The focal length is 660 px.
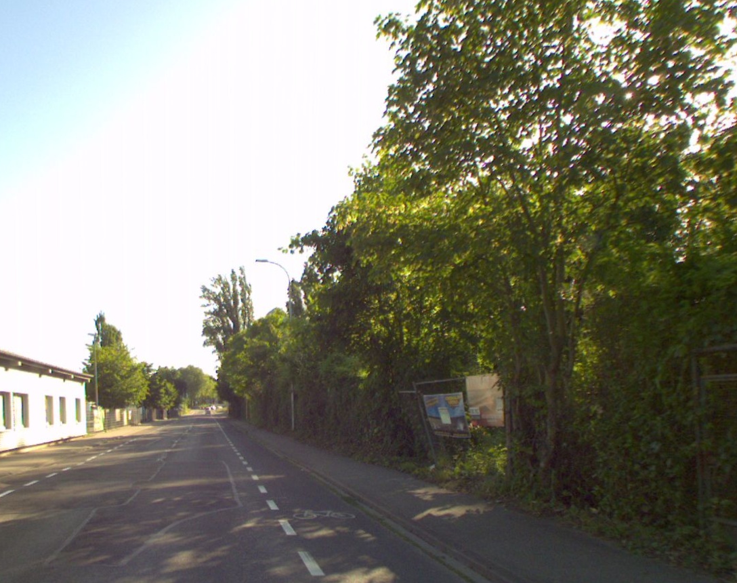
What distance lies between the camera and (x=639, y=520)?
7.67 m

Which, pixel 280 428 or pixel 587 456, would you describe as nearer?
pixel 587 456

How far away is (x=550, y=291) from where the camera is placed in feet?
31.7

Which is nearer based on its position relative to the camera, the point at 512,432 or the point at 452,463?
the point at 512,432

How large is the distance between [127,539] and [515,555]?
4258 mm

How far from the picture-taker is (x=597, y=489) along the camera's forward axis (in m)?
8.53

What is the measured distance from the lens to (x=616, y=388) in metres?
8.02

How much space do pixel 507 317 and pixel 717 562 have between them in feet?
16.8

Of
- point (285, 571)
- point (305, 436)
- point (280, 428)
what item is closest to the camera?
point (285, 571)

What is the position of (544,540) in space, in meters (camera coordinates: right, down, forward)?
(1.82, 2.67, 7.46)

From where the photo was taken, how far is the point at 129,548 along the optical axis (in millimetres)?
6695

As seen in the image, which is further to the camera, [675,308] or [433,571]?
[675,308]

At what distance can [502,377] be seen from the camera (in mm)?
11180

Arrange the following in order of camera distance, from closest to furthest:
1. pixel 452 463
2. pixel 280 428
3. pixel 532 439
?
1. pixel 532 439
2. pixel 452 463
3. pixel 280 428

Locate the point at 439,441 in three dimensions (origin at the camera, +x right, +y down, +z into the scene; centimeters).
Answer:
(132, 300, 1378)

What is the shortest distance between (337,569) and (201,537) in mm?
2105

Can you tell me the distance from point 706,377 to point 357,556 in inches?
162

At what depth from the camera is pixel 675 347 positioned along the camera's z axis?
712 cm

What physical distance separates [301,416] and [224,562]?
2174cm

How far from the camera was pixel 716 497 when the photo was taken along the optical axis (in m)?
6.73

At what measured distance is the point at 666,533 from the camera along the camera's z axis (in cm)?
719

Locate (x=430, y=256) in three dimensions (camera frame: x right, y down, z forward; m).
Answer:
(0.66, -0.39, 8.96)

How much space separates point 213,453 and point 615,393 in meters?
16.9
